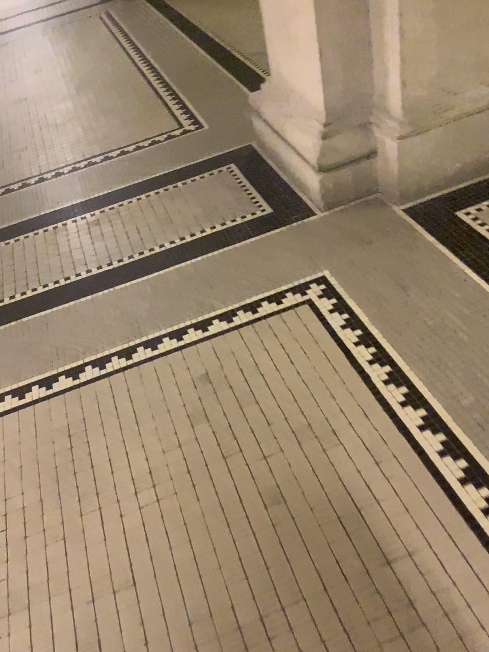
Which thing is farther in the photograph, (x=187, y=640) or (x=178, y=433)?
(x=178, y=433)

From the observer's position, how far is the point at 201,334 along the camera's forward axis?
182 centimetres

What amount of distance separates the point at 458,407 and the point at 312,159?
115 cm

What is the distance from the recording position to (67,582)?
130 cm

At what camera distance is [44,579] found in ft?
4.31

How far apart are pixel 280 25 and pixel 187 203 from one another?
723 millimetres

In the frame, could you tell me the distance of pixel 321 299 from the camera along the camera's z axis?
6.03ft

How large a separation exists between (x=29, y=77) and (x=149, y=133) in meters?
1.77

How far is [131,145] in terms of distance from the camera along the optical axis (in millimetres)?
3048

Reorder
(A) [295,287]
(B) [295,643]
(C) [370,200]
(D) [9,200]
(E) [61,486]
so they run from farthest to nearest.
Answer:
1. (D) [9,200]
2. (C) [370,200]
3. (A) [295,287]
4. (E) [61,486]
5. (B) [295,643]

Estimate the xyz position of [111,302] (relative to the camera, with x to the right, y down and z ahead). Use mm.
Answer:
(-441, -78, 2044)

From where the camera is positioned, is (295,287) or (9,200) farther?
(9,200)

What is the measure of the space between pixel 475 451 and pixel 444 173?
1149 millimetres

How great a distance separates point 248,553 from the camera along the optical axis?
4.16ft

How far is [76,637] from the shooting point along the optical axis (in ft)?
3.94

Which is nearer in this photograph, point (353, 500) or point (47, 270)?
point (353, 500)

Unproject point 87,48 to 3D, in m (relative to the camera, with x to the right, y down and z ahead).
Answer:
(-1.18, -2.09, 4.65)

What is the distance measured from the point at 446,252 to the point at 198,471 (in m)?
1.02

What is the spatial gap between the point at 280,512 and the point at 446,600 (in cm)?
36

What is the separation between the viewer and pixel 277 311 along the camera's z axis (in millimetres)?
1838

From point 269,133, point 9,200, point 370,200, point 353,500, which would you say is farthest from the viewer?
point 9,200

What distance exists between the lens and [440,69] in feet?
6.36

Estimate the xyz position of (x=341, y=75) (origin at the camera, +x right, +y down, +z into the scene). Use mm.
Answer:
(314, -811, 2019)
